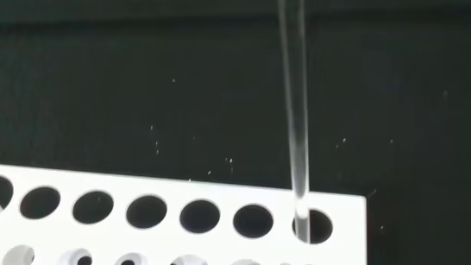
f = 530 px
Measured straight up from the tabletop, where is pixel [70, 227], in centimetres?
8.9 cm
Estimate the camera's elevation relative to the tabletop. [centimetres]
33.7 cm
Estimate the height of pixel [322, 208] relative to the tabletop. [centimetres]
8.9 cm
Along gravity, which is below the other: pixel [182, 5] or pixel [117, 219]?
Pixel [182, 5]
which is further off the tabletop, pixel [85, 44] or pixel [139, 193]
Pixel [139, 193]
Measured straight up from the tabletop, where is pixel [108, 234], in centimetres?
8.9 cm
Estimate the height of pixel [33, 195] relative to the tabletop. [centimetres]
8.2 cm
